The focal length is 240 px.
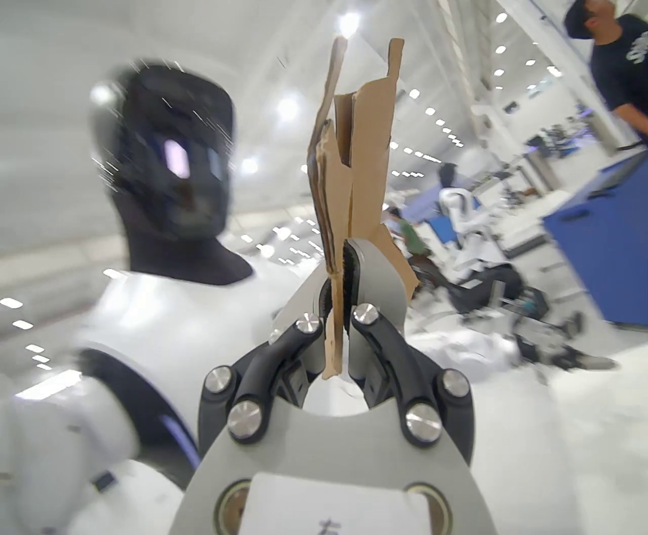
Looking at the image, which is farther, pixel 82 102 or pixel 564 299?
pixel 82 102

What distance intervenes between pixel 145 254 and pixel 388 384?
0.347 m

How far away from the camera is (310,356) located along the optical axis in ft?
0.279

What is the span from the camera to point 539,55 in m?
5.075

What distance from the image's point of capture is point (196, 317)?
26.3 cm

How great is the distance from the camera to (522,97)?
5.562m

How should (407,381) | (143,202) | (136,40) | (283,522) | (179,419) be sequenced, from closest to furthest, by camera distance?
(283,522) < (407,381) < (179,419) < (143,202) < (136,40)

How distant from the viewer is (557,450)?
459mm

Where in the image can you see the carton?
[350, 167]

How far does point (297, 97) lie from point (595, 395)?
17.305 ft

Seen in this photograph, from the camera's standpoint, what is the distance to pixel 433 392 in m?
0.066

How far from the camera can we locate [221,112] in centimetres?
31.9

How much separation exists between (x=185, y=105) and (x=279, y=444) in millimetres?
361

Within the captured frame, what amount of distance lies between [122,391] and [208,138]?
0.300 metres

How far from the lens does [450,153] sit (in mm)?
6884

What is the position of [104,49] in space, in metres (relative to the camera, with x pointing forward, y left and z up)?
(2.652, 2.889, 2.559)

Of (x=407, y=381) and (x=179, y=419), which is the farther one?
(x=179, y=419)

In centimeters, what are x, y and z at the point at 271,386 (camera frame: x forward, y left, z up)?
(6.8, 1.8, -3.7)
